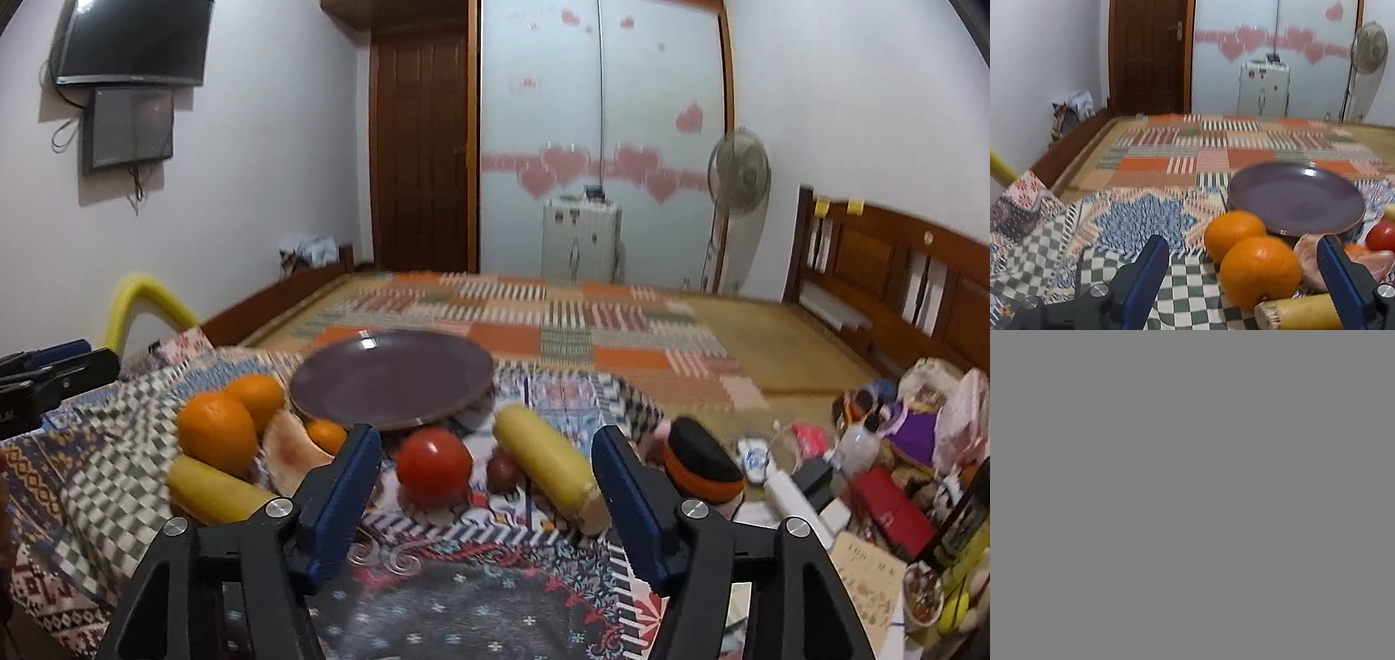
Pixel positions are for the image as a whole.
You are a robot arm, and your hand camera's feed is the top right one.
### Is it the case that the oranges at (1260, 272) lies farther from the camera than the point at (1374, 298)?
Yes.

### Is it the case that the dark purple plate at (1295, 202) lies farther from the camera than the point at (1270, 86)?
No.

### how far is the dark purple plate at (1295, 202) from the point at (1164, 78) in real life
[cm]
roughly 256.4 cm

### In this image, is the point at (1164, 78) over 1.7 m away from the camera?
Yes.

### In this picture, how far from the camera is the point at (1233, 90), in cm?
It's roughly 214.4 cm from the lens.

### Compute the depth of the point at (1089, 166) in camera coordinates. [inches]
Looks like 35.3 in.

